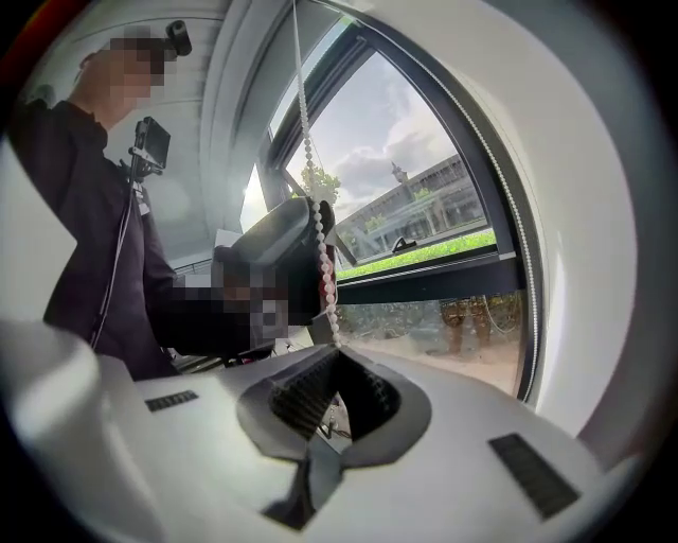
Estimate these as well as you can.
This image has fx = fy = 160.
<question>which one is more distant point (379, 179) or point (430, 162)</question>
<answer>Point (379, 179), by depth.</answer>
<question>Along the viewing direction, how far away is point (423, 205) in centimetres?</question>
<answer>59.4 centimetres.</answer>
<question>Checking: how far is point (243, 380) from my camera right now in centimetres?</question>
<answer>That's 5.7 centimetres.</answer>
